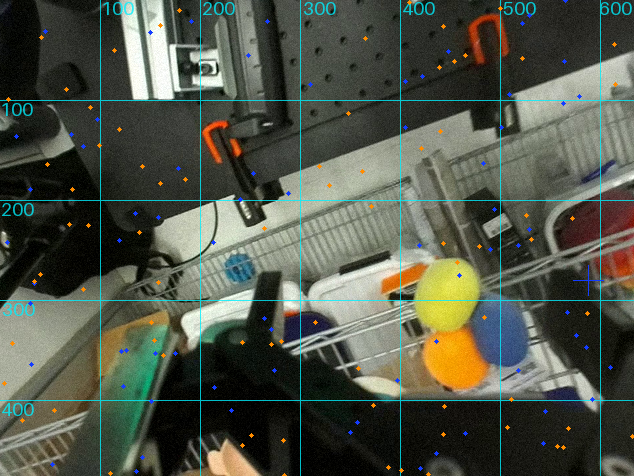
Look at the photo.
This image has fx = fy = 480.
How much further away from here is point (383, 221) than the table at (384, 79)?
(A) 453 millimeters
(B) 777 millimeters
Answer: (B)
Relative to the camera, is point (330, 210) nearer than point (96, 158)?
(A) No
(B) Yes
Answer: (A)
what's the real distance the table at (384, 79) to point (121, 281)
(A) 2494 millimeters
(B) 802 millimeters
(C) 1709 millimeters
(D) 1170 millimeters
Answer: (D)
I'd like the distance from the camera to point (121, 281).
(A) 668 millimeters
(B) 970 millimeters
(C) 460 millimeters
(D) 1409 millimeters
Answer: (D)
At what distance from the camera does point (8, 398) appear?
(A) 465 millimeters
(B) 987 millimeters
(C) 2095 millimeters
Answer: (B)
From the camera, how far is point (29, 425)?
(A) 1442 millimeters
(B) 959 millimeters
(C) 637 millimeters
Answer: (B)
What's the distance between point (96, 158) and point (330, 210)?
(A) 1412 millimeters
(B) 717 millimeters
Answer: (B)
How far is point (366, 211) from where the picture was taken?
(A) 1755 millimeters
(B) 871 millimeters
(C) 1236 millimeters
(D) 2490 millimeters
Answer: (C)
